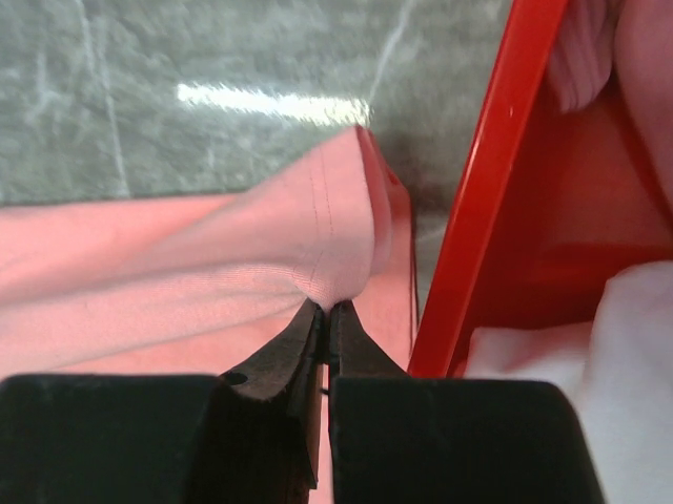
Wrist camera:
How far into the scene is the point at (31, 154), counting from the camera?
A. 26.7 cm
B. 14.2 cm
A
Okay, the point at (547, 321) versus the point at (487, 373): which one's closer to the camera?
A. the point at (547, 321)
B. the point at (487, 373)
B
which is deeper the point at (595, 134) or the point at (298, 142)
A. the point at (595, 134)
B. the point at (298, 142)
B
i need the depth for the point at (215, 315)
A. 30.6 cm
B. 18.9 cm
B
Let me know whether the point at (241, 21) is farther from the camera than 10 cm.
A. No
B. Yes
B
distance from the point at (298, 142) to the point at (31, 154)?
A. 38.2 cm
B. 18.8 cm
B
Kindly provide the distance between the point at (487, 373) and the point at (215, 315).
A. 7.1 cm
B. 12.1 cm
B
